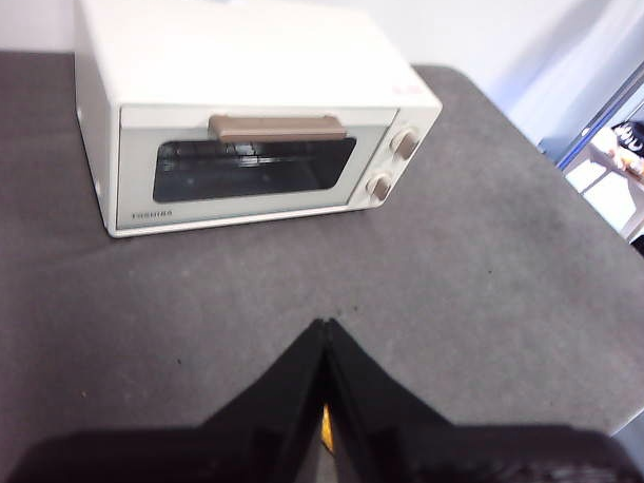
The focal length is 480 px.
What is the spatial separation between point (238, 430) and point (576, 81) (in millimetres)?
1771

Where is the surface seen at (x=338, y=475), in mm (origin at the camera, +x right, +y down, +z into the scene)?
(4, 53, 108)

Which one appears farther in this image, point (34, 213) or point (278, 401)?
point (34, 213)

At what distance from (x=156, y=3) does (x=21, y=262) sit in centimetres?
29.0

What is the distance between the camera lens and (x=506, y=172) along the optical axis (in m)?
0.91

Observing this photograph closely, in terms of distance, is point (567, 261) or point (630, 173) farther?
point (630, 173)

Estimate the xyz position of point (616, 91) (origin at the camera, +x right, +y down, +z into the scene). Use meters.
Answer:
(1.054, -0.539, 1.715)

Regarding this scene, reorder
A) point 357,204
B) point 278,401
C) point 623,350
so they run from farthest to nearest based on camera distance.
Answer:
point 623,350
point 357,204
point 278,401

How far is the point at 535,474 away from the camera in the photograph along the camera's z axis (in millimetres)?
51

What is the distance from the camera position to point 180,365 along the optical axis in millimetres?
470

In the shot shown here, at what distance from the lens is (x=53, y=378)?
0.42 metres

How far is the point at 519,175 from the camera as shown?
2.990 feet

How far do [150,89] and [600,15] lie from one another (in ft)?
4.46

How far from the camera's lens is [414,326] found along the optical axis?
597 millimetres

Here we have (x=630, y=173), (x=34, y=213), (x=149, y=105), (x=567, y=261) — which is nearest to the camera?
(x=149, y=105)

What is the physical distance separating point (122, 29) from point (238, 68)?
0.347 feet

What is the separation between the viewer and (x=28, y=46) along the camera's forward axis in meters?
0.67

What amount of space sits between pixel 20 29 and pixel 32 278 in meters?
0.39

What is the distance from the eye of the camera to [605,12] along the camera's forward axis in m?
1.29

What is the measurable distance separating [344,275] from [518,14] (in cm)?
87.7

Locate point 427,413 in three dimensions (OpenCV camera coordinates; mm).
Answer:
(18, 29, 81)

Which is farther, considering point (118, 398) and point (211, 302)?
point (211, 302)

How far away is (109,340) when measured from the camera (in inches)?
18.18
